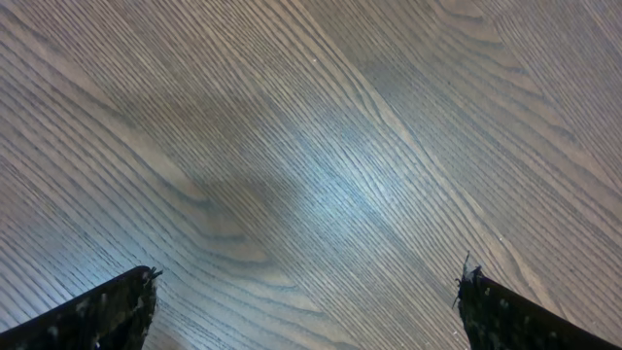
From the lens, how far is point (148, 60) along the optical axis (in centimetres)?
23.9

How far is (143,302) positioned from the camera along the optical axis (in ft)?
0.292

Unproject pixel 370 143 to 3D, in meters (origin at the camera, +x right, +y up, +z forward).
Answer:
(0.050, 0.028, 0.268)

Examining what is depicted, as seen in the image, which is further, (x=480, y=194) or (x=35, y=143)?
(x=480, y=194)

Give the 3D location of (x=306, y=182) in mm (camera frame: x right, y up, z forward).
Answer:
(-4, -5, 260)

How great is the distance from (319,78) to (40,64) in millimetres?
206

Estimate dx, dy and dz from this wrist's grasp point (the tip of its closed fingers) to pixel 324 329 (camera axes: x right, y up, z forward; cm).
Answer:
(1.1, -9.5, 17.0)

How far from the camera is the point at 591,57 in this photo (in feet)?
0.990

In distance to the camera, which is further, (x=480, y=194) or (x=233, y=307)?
(x=480, y=194)

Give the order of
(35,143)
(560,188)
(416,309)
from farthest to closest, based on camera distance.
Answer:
(560,188) > (416,309) > (35,143)

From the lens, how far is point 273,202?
0.841 feet

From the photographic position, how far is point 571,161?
300 mm

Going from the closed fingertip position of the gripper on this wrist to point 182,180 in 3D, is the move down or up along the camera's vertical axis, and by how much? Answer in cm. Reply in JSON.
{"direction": "up", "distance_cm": 3.0}

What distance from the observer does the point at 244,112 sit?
0.251 metres

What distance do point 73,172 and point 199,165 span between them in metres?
0.091

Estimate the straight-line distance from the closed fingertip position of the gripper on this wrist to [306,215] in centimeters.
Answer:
16.5

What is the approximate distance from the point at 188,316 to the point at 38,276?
11.2 cm

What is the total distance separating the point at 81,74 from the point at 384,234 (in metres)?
0.268

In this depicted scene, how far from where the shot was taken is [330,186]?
0.863 feet

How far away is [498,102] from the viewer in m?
0.286

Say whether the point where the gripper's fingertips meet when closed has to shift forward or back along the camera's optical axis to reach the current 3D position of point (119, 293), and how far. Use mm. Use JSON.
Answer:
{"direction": "back", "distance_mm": 18}

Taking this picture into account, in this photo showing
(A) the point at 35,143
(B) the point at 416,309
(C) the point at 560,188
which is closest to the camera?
(A) the point at 35,143

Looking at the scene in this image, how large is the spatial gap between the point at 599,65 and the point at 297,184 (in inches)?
12.38

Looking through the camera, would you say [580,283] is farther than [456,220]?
Yes

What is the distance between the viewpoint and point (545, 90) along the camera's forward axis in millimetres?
294

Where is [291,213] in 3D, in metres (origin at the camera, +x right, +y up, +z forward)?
(-0.017, -0.031, 0.259)

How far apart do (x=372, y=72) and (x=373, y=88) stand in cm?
1.4
